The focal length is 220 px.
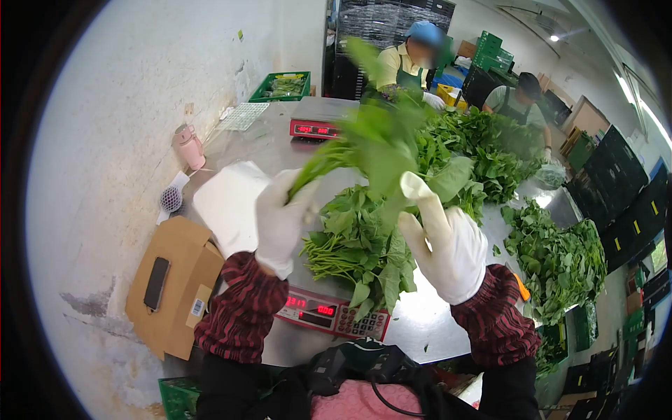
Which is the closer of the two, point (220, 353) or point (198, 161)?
point (220, 353)

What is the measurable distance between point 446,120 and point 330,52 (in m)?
2.483

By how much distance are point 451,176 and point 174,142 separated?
1030mm

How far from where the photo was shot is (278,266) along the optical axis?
0.241 m

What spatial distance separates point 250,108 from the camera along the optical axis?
1066 mm

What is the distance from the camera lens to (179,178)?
64.3 cm

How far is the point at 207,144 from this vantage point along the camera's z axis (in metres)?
0.887

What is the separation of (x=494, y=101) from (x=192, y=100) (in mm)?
2030

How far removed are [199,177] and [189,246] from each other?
0.482m

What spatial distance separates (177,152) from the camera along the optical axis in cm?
68.6

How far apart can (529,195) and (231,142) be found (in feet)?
5.603

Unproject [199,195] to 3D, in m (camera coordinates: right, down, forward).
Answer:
(-0.594, -0.096, 0.657)

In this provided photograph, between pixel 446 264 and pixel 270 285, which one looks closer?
pixel 446 264

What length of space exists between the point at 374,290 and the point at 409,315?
196 millimetres

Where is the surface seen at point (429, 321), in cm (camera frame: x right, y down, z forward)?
(22.8, 30.5, 57.8)

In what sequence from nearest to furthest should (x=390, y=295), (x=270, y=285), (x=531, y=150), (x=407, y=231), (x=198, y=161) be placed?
(x=407, y=231), (x=270, y=285), (x=390, y=295), (x=198, y=161), (x=531, y=150)

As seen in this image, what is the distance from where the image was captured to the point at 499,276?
22.8cm

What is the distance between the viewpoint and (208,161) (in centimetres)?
82.7

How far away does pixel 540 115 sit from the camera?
3.639 ft

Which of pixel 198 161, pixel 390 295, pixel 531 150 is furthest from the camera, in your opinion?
pixel 531 150

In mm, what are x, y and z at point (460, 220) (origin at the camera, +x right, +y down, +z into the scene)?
(95, -1, 177)

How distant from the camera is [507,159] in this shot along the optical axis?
2.646ft
